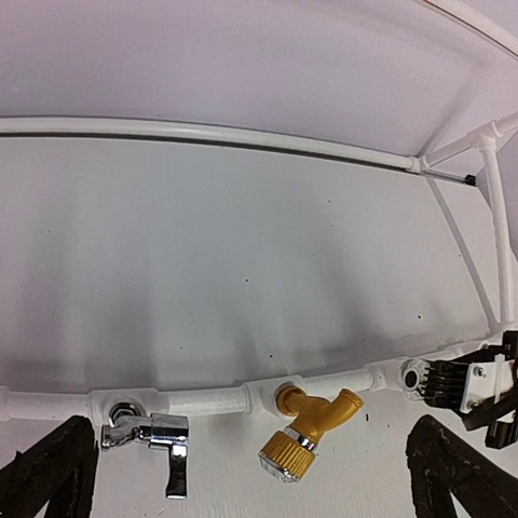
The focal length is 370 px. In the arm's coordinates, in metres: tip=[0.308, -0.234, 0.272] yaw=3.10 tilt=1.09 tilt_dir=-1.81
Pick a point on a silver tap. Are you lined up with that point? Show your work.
Silver tap: at (151, 438)
Where the gripper would land, going straight down: (170, 458)
Offset right in the picture: about -0.015 m
Offset up in the picture: about 0.014 m
Picture right, in the arm's axes = (cos(yaw), sin(yaw)) = (cos(3.10), sin(3.10)) = (-0.999, 0.042)
Picture up, in the arm's axes = (-sin(yaw), cos(yaw)) = (-0.042, -0.999)
Move = offset right * picture right + offset up * picture up = -0.015 * (-0.999, 0.042) + 0.014 * (-0.042, -0.999) = (0.014, -0.015) m
Goal = tip + move = (0.308, -0.234) + (0.014, -0.015) = (0.322, -0.249) m
Distance to move = sqrt(0.014^2 + (-0.015)^2) = 0.021 m
Lined up (within 0.02 m)? 0.021 >= 0.02, so no
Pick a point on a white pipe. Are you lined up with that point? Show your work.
White pipe: at (210, 401)
Where the gripper would land, going straight down: (170, 458)
Offset right in the picture: about 0.046 m
Offset up in the picture: about 0.064 m
Picture right, in the arm's axes = (cos(yaw), sin(yaw)) = (cos(3.10), sin(3.10)) = (-0.999, 0.042)
Picture up, in the arm's axes = (-sin(yaw), cos(yaw)) = (-0.042, -0.999)
Move = offset right * picture right + offset up * picture up = 0.046 * (-0.999, 0.042) + 0.064 * (-0.042, -0.999) = (-0.049, -0.062) m
Goal = tip + move = (0.308, -0.234) + (-0.049, -0.062) = (0.259, -0.296) m
Distance to move = sqrt((-0.049)^2 + (-0.062)^2) = 0.079 m
Lined up (within 0.02 m)? 0.079 >= 0.02, so no
